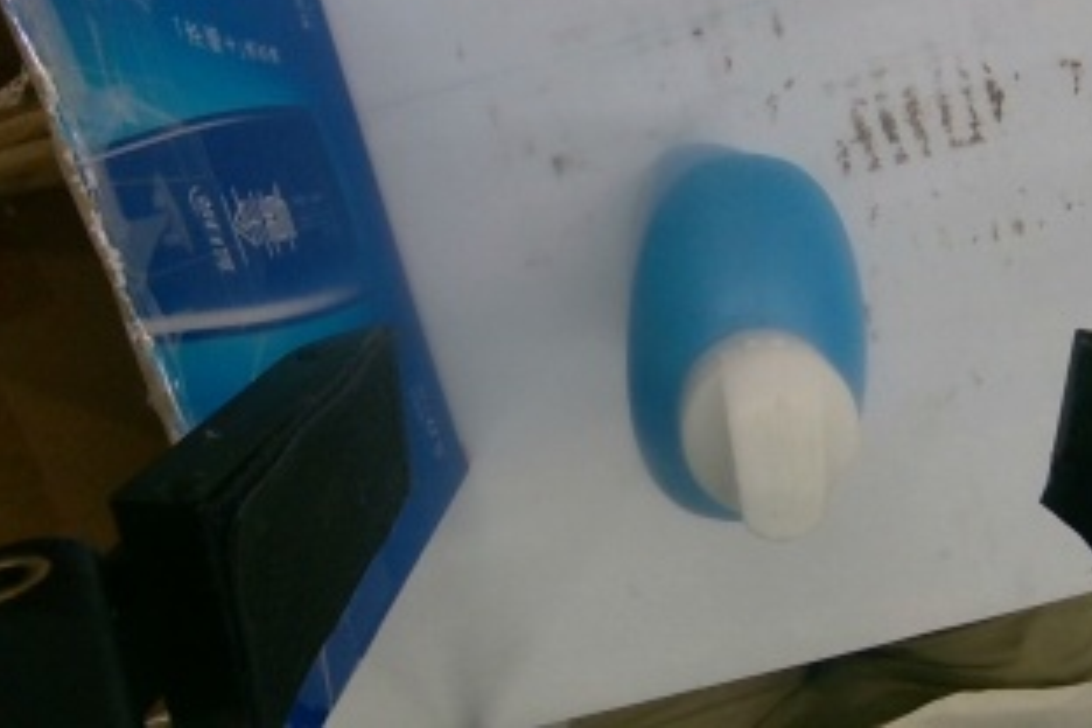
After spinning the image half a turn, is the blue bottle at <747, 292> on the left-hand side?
yes
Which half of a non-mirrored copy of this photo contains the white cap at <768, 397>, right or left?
right
